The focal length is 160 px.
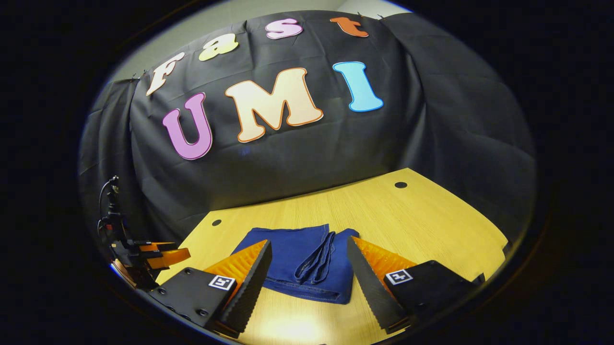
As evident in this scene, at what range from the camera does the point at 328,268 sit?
0.263 m

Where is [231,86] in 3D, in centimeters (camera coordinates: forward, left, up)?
(51.9, 33.8, 45.3)

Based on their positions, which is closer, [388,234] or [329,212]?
[388,234]

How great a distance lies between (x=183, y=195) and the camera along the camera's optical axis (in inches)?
25.53

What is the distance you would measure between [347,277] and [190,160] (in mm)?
796

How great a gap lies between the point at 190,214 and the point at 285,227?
0.630 metres

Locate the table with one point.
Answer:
(431, 225)

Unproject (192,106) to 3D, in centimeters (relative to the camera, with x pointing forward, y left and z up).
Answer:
(50.6, 54.2, 37.2)

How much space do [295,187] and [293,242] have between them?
350mm

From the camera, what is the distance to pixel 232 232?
0.507m

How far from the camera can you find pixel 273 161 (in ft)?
2.135

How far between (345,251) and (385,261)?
0.241m

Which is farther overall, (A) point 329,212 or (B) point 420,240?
(A) point 329,212

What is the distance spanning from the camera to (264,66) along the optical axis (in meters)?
0.505

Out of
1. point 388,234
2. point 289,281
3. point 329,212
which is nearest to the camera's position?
point 289,281

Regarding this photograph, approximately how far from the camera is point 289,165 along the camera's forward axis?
660 mm

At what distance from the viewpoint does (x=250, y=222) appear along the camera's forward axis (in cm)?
57.7

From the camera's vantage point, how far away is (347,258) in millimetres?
281
